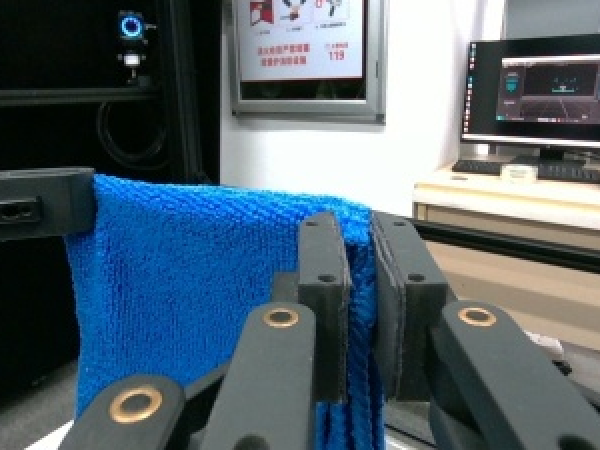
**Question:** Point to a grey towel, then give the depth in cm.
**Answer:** grey towel not found

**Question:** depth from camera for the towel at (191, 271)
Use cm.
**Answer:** around 15.6 centimetres

